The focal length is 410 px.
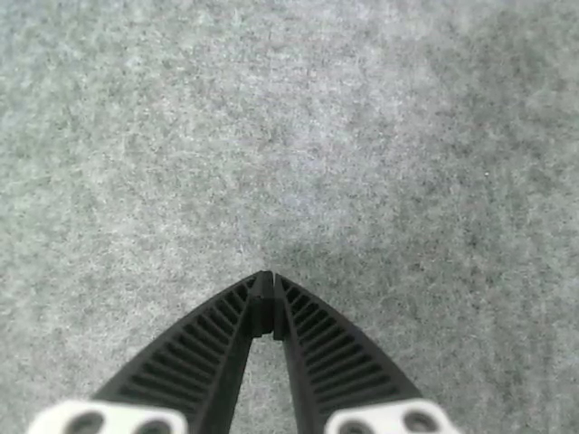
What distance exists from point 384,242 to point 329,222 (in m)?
0.019

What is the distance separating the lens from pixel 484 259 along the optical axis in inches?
5.32

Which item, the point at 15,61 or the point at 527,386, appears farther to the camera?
the point at 15,61

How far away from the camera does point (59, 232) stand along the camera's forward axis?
14.3 cm

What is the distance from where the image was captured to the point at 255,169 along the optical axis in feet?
0.467

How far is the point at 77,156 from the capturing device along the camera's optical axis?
0.479 ft

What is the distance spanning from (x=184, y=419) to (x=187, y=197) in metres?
0.087

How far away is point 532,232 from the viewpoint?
13.5 centimetres

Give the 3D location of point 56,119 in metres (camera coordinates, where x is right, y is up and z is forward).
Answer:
(-0.087, 0.035, 0.148)

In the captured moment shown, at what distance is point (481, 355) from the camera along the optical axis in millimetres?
132

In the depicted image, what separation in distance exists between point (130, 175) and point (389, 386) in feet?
0.363

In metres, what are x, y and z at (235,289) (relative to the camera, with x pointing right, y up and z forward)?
(-0.018, -0.021, 0.118)

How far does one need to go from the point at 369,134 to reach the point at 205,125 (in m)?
0.058

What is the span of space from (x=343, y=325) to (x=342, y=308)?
3.3 centimetres

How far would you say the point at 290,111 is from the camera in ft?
0.472

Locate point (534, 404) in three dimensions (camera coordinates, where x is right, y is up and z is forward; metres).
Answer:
(0.075, -0.060, 0.130)

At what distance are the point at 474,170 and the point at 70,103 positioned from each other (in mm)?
145

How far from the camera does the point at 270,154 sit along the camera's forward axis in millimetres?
143

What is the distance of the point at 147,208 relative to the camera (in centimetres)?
14.3
